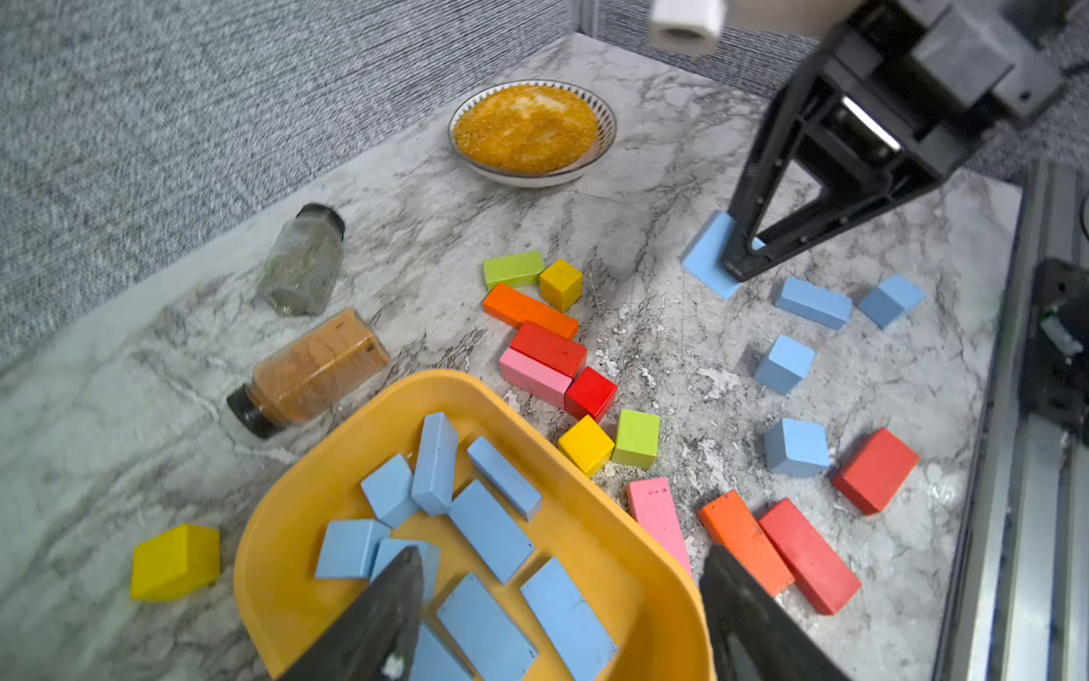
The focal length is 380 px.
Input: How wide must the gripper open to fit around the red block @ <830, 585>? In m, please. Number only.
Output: 0.03
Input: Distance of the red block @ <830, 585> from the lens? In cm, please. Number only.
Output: 24
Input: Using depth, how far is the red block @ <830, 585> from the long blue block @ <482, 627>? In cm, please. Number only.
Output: 21
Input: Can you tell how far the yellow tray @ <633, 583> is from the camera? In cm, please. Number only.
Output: 24
